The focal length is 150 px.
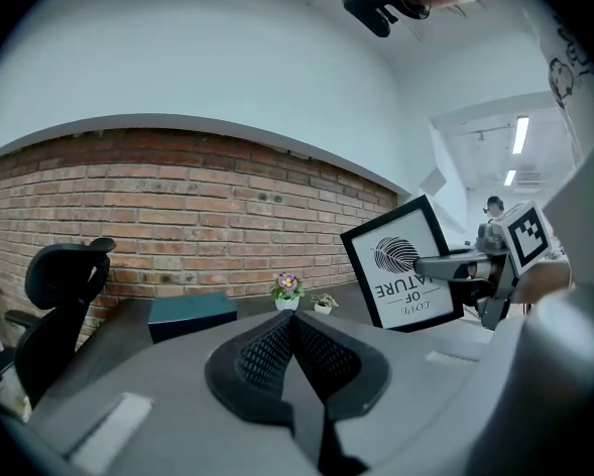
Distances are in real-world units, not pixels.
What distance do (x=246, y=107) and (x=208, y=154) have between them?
23.1 centimetres

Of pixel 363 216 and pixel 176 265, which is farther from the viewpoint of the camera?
pixel 363 216

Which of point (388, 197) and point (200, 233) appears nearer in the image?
point (200, 233)

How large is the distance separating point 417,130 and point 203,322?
68.53 inches

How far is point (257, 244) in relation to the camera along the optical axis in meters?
0.63

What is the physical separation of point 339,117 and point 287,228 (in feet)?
2.01

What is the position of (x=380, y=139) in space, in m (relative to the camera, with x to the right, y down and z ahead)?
(0.532, -0.621, 0.799)

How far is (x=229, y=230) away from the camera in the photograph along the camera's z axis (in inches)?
22.39

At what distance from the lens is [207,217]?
1.721 feet

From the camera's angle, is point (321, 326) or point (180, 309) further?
point (180, 309)

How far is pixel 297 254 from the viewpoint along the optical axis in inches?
28.46

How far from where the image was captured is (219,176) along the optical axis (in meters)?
0.53

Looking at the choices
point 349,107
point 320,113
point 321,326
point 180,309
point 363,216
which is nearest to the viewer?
point 321,326

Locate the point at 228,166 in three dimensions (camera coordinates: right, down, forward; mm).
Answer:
(-273, -286, 544)

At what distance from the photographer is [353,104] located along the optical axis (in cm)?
67.5

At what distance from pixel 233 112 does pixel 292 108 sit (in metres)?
0.24

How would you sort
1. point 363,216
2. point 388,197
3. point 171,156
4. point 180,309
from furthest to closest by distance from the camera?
point 388,197 → point 363,216 → point 171,156 → point 180,309

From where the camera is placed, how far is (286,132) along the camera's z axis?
20.02 inches

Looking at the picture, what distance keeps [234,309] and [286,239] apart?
1.252ft

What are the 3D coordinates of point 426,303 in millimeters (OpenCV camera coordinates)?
(199, 100, 184)

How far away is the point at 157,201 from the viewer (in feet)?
1.41

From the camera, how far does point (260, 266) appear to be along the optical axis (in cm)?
64.1

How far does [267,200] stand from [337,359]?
2.077ft
